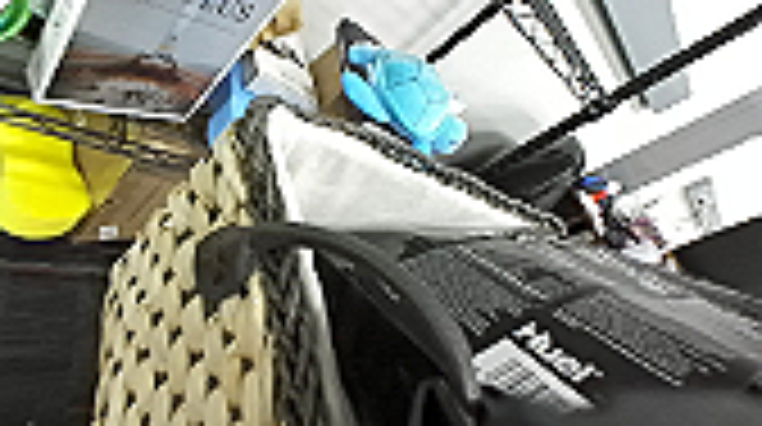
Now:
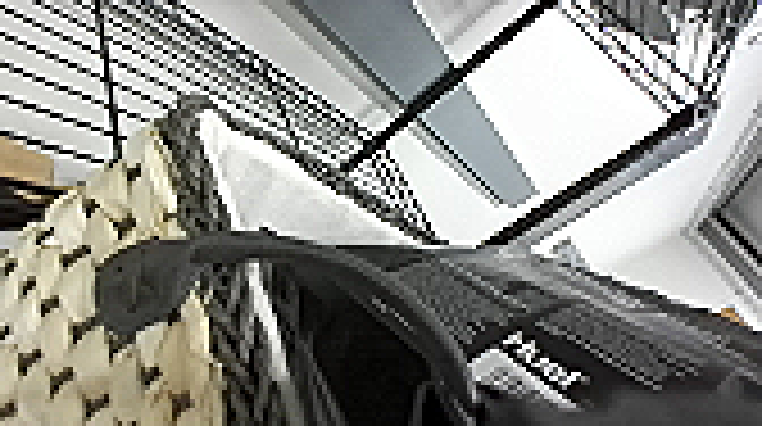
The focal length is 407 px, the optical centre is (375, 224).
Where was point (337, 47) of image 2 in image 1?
out of view
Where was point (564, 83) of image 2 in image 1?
out of view
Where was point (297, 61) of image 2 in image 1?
out of view
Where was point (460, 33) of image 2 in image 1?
out of view
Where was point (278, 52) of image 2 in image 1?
out of view
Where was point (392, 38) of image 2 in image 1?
out of view
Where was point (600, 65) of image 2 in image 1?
out of view
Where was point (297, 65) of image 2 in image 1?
out of view
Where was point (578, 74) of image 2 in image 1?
out of view
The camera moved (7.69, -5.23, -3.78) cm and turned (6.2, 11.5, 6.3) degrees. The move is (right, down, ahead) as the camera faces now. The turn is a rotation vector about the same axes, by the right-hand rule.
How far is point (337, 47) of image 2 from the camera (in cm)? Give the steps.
Match in image 1: out of view, so can't triangulate
Depth: about 66.1 cm
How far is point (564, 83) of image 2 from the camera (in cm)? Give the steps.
Match in image 1: out of view, so can't triangulate
Depth: about 102.5 cm
